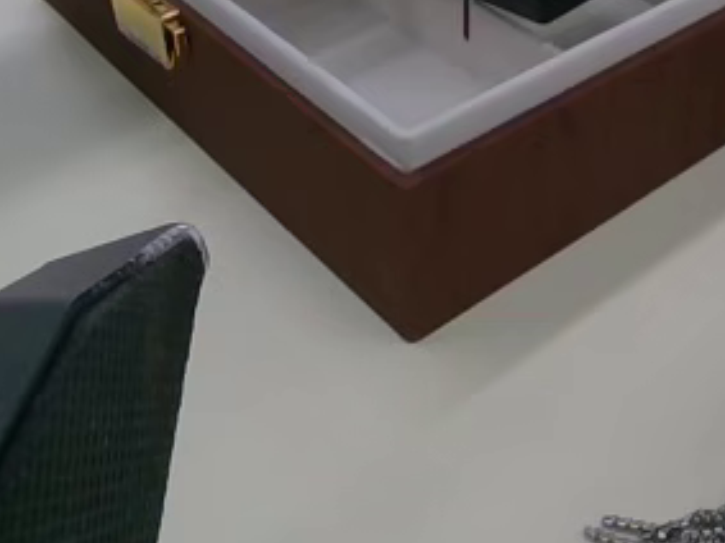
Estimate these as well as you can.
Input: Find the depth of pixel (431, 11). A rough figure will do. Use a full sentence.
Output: Seen from the camera, pixel (431, 11) lies at a depth of 317 millimeters.
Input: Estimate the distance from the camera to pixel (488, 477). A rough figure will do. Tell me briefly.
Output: The depth at pixel (488, 477) is 219 millimeters.
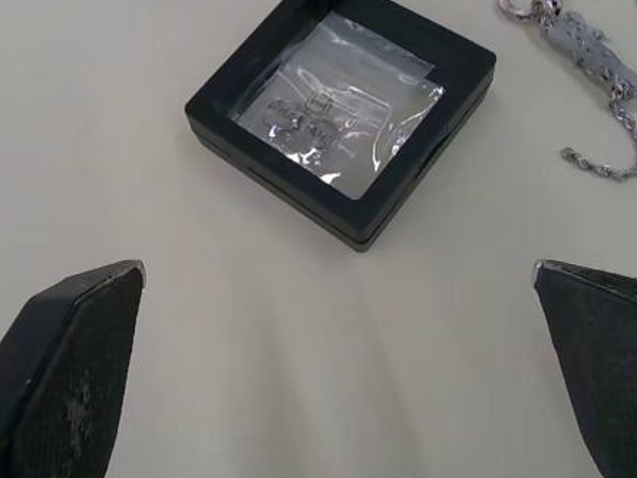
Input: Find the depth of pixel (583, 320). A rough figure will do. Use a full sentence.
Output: Seen from the camera, pixel (583, 320) lies at a depth of 87 millimeters.
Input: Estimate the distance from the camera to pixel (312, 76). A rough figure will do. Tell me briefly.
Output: The depth at pixel (312, 76) is 185 millimeters.
